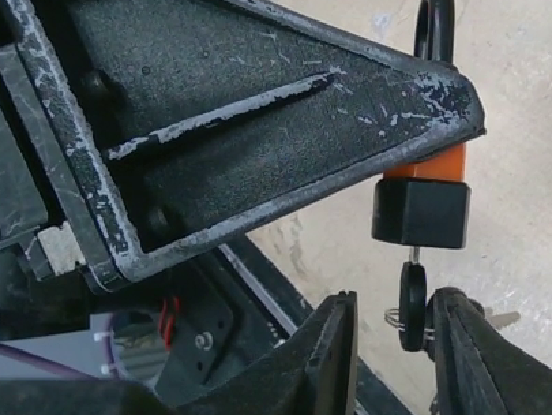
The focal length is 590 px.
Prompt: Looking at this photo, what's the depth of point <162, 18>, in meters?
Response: approx. 0.131 meters

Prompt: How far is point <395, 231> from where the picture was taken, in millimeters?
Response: approx. 140 millimeters

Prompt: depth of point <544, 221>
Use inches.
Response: approx. 11.0 inches

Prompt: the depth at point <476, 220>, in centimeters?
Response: approx. 30.8 centimeters

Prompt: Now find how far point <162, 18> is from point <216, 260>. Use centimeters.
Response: approx. 34.5 centimeters

